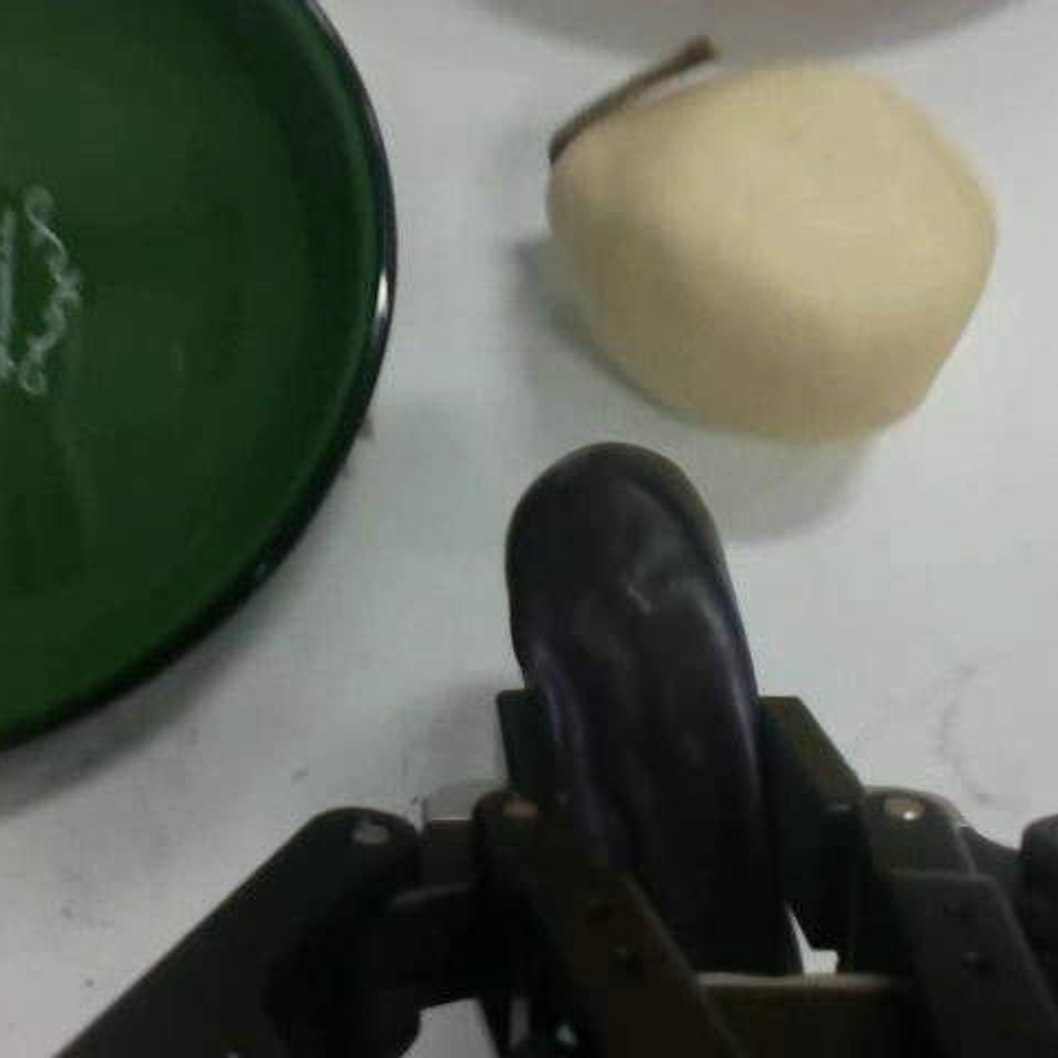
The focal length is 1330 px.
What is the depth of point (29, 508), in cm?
29.6
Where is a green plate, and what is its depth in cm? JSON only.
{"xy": [36, 375], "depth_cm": 30.6}
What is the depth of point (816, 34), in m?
0.32
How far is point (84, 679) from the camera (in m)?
0.27
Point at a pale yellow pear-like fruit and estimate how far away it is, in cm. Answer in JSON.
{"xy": [774, 245], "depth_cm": 24.8}
